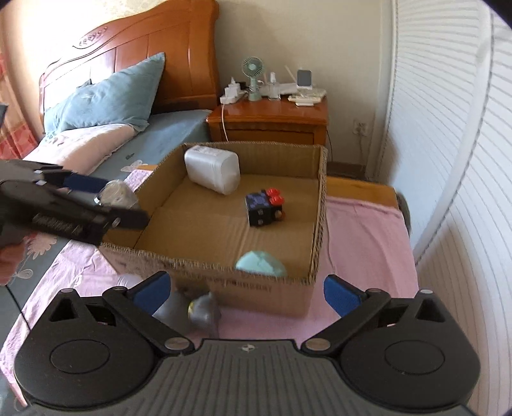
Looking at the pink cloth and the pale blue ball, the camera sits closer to the pale blue ball.
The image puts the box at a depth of 10.0 inches.
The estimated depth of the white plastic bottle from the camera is 13.8 inches.
